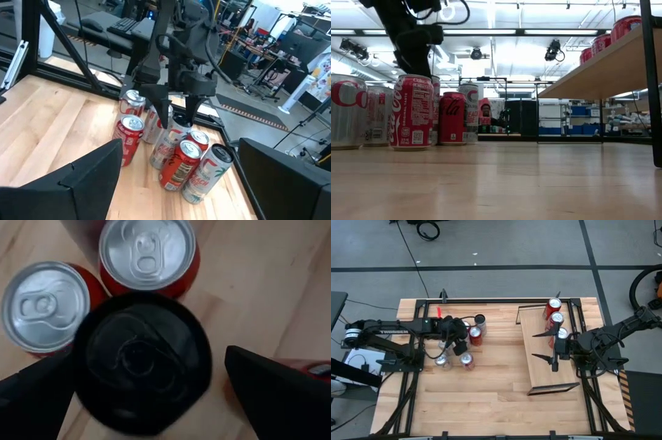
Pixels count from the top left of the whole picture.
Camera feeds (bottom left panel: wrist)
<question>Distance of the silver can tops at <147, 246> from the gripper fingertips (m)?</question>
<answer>approx 0.060 meters</answer>
